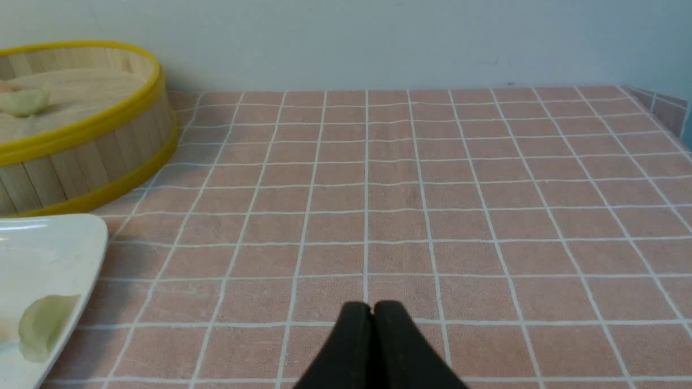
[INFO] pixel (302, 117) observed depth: 54.4cm.
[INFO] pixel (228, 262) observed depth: 35.6cm.
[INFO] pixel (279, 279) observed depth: 33.8cm.
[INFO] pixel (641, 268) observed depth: 32.4cm.
